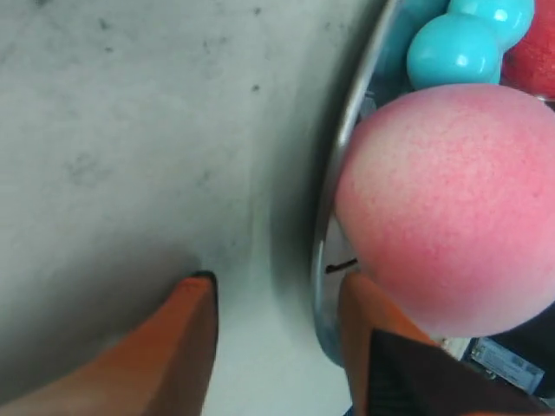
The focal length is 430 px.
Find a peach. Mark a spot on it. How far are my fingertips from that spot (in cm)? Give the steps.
Where the fingertips would meet: at (282, 302), depth ≈ 12.0 cm
Peach: at (442, 199), depth ≈ 10.8 cm
Ahead = object depth - fingertip depth = 10.8 - 12.0 = -1.2 cm
Right of the fingertips ≈ 4.0 cm
Down from the fingertips ≈ -2.9 cm
Total distance = √(ahead² + right² + down²) = √((-1.2)² + 4.0² + (-2.9)²) = 5.1 cm
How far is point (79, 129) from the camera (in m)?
0.080
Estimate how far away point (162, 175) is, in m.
0.098
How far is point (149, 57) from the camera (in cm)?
8.5
